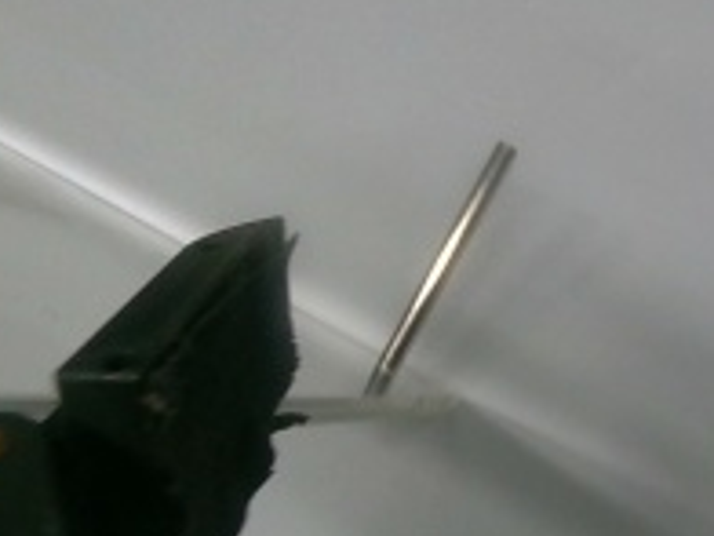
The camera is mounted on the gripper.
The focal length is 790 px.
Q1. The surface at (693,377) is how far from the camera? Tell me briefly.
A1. About 7.9 inches from the camera.

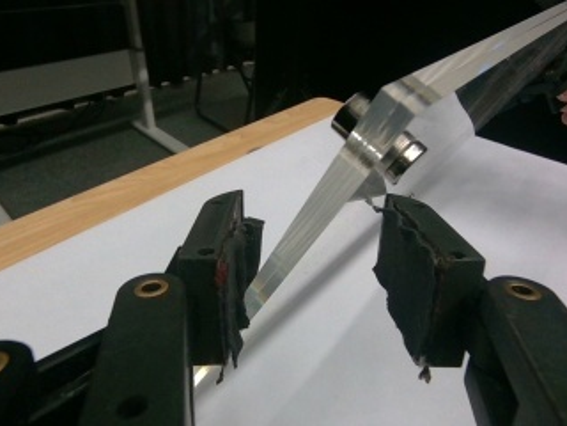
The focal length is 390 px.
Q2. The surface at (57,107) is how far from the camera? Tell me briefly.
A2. About 77.7 inches from the camera.

